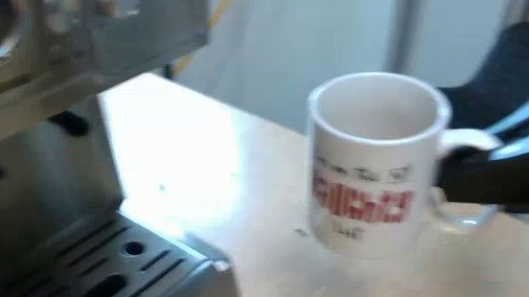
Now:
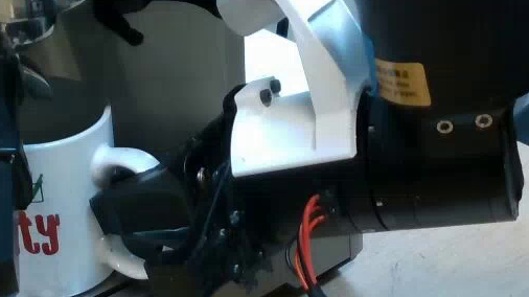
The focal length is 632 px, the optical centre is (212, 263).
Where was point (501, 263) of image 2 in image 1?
[361, 288]
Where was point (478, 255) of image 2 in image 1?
[342, 284]
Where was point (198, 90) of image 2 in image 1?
[74, 177]
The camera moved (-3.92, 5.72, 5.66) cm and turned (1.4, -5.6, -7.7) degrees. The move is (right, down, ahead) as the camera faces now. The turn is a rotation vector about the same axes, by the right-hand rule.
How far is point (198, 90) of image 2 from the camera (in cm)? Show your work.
Same point in image 1: (74, 177)
Lens distortion: small
Corrected for the turn = (74, 177) rotated by (-1.4, 5.6, 7.7) degrees = (149, 181)
Shift in y = 181 - 90 = 91 px
Pixels from centre = 181 - 263 = -82 px
Depth = (focal length * move down - pixels from centre * move ahead) / shift = (632 * 5.72 - (-82) * 5.66) / 91 = (3615.04 - (-464.12)) / 91 = 4079.16 / 91 = 44.8 cm
